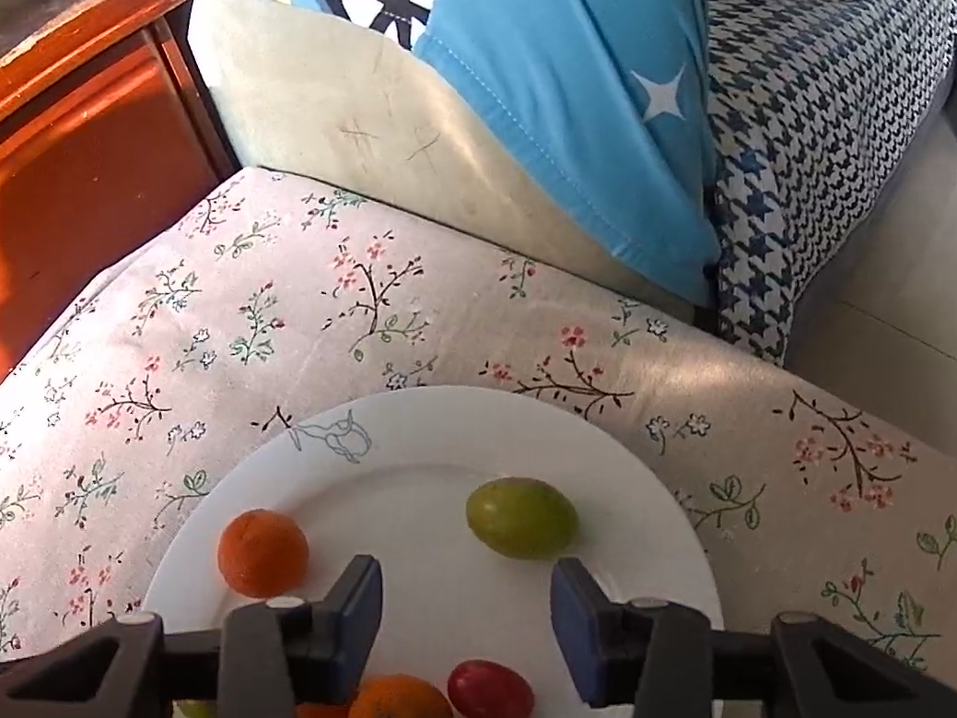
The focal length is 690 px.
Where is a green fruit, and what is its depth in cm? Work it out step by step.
Location: (519, 517)
Edge pixels: (466, 518), (577, 518)
Apparent size = 577 - 466 = 111 px
Physical size ≈ 3.6 cm
Depth = focal length * physical size / apparent size = 690 * 3.6 / 111 = 22.4 cm
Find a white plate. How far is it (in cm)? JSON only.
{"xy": [377, 476], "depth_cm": 25.2}
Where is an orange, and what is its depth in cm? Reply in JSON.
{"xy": [402, 717], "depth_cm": 17.7}
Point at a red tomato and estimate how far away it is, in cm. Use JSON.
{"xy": [495, 696], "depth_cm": 18.3}
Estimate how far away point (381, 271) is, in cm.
32.4
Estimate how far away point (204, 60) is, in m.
0.38
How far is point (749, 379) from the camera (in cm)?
24.3
